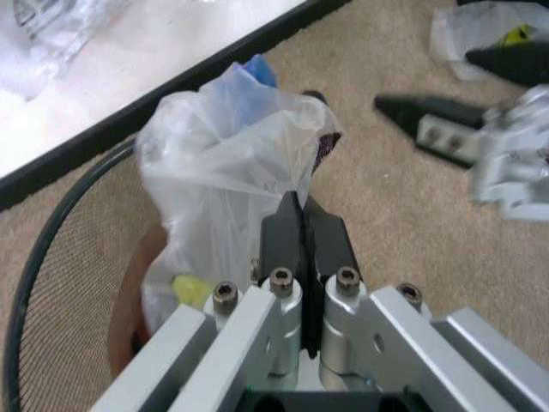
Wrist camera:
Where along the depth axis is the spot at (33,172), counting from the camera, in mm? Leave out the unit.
446
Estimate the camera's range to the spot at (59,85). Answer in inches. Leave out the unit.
15.1
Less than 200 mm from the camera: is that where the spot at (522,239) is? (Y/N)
N
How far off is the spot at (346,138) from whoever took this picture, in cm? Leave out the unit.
54.5
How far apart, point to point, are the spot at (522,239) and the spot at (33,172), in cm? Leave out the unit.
84.0
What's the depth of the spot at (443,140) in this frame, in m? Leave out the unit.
0.175
